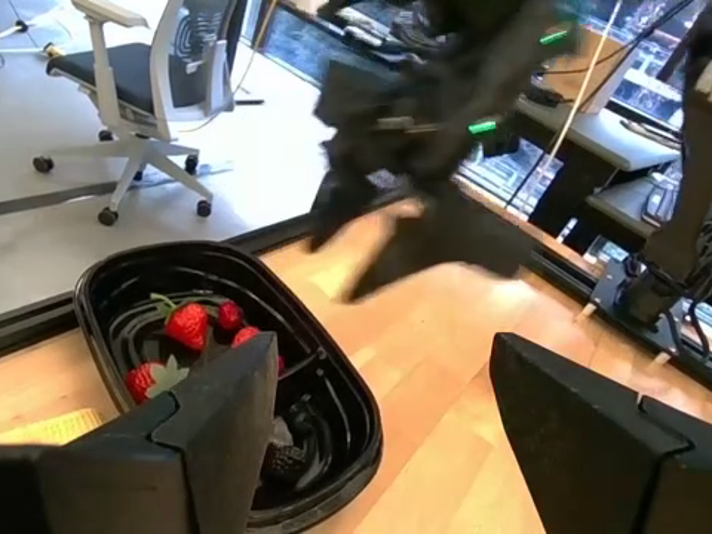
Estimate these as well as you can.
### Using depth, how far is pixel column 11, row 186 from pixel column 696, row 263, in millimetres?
It's about 2071 mm.

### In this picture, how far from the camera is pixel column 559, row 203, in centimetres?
Roughly 99.9 cm from the viewpoint.

